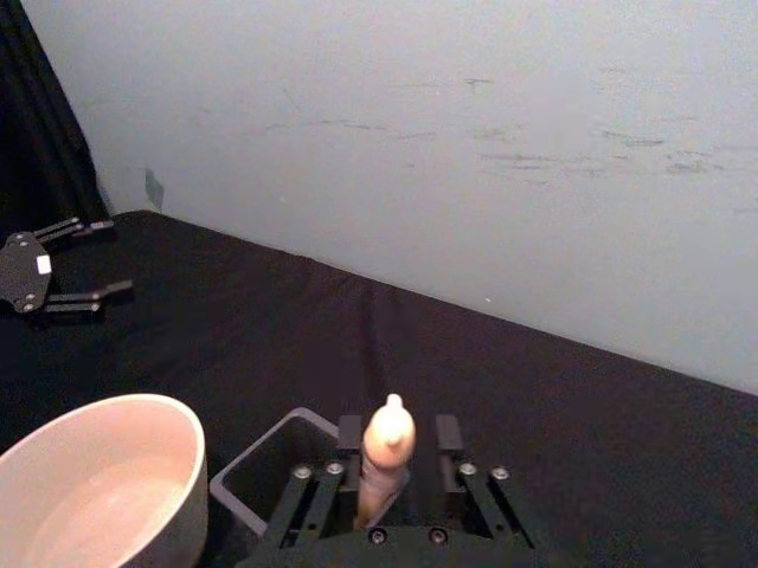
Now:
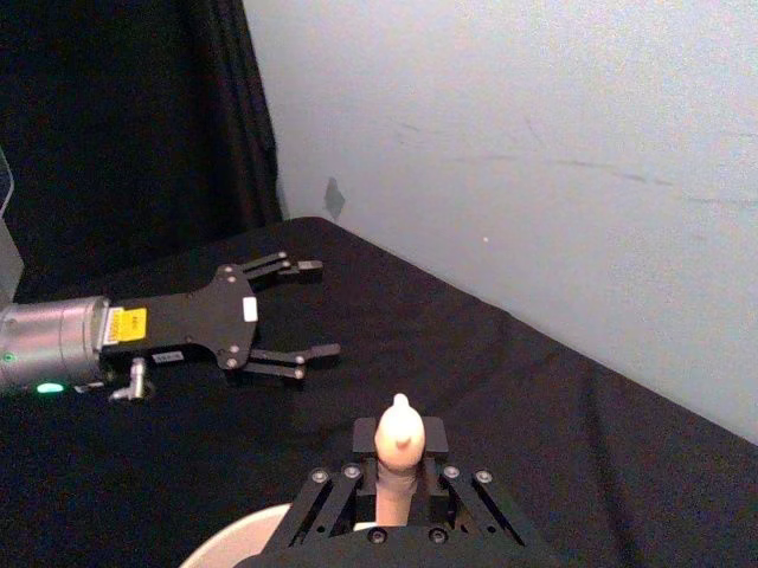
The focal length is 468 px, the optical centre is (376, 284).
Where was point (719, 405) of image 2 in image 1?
[454, 290]
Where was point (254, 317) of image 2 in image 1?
[47, 270]
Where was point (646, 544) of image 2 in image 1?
[393, 387]
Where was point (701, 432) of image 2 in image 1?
[442, 311]
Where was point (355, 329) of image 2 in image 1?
[177, 295]
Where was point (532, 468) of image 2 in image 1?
[318, 360]
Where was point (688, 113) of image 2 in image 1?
[380, 72]
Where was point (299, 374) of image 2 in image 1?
[95, 307]
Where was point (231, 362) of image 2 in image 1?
[28, 307]
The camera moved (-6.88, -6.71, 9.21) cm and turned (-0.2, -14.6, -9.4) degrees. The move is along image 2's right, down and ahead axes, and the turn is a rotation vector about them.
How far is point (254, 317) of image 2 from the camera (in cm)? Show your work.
Match in image 1: (47, 270)
Lens distortion: small
Without the rotation = (47, 270) rotated by (0.2, 14.6, 9.4) degrees = (206, 232)
Disparity in y = 232 - 317 = -85 px
Pixels from centre = 232 - 284 = -52 px
Depth = (focal length * move down - pixels from centre * move ahead) / disparity = (468 * (-6.71) - (-52) * 9.21) / (-85) = (-3140.28 - (-478.92)) / (-85) = -2661.36 / (-85) = 31.3 cm
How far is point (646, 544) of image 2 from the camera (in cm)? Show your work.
Match in image 1: (393, 387)
Lens distortion: small
Without the rotation = (393, 387) rotated by (0.2, 14.6, 9.4) degrees = (498, 401)
Disparity in x = 498 - 646 = -148 px
Pixels from centre = 498 - 376 = 122 px
Depth = (focal length * move right - pixels from centre * move ahead) / disparity = (468 * (-6.88) - 122 * 9.21) / (-148) = (-3219.84 - 1123.62) / (-148) = -4343.46 / (-148) = 29.3 cm
